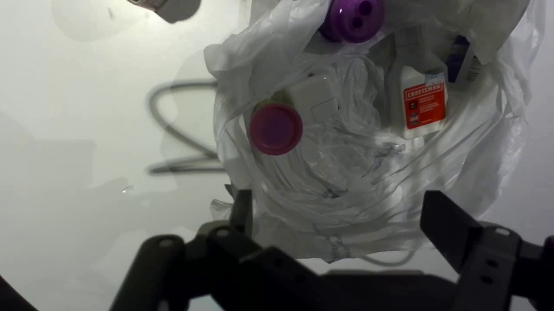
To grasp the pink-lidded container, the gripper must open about 5 centimetres.
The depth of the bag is 37 centimetres.
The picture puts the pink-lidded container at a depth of 29 centimetres.
